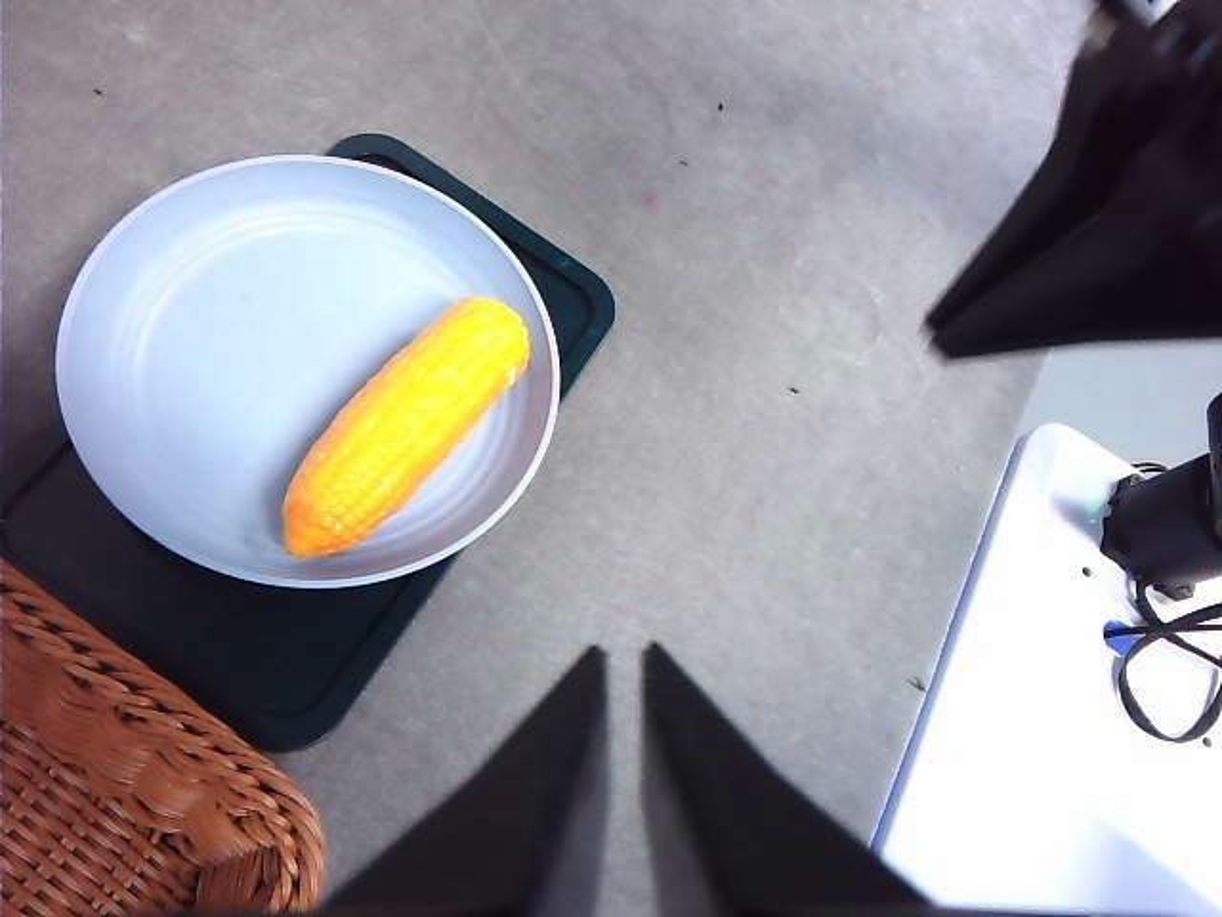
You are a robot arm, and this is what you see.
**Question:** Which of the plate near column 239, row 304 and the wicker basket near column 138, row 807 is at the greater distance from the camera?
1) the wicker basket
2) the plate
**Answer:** 2

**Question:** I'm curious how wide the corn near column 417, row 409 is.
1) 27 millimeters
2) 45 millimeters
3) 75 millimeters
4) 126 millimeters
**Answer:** 2

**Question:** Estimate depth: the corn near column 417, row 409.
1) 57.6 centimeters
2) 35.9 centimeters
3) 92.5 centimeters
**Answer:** 2

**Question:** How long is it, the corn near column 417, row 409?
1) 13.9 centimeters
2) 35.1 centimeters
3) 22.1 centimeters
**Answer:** 1

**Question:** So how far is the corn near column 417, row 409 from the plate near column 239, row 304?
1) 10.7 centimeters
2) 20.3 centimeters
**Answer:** 1

